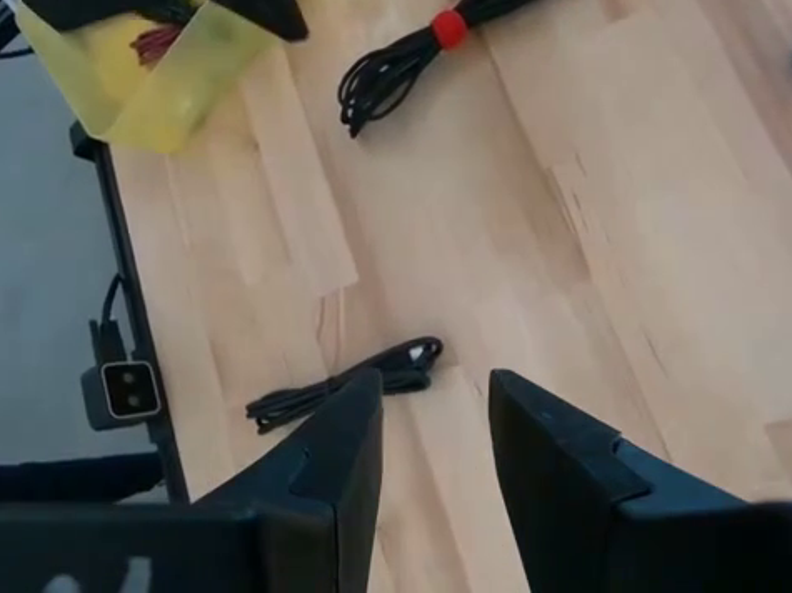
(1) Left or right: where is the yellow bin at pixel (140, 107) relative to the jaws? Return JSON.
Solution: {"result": "left"}
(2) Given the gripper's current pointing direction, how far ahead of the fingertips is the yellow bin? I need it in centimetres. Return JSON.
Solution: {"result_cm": 33.4}
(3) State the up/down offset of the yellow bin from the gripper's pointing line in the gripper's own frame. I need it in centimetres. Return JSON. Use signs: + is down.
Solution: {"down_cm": -4.8}
